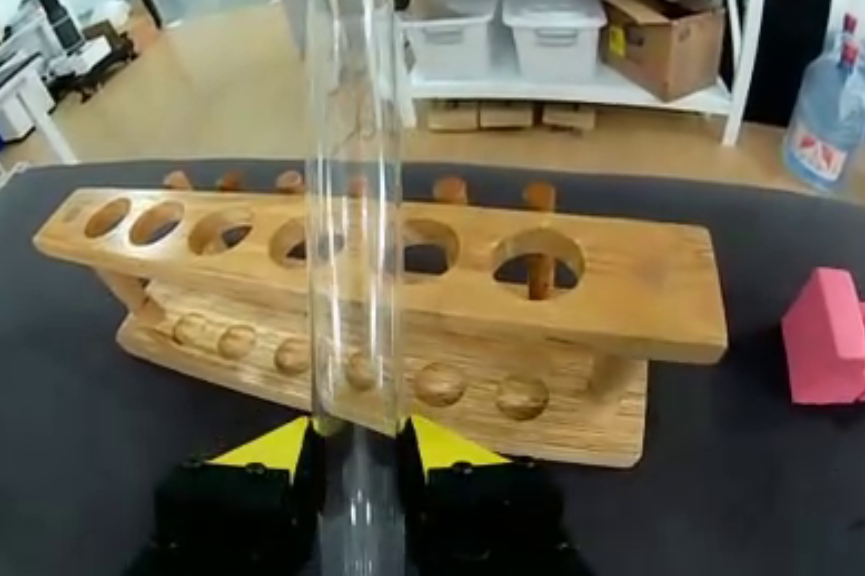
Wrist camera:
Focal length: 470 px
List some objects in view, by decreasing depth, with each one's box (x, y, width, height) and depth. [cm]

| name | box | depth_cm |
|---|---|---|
| cardboard box | [427, 100, 53, 31] | 155.7 |
| white metal shelf | [409, 44, 323, 72] | 123.8 |
| wooden test tube rack | [36, 173, 691, 294] | 9.2 |

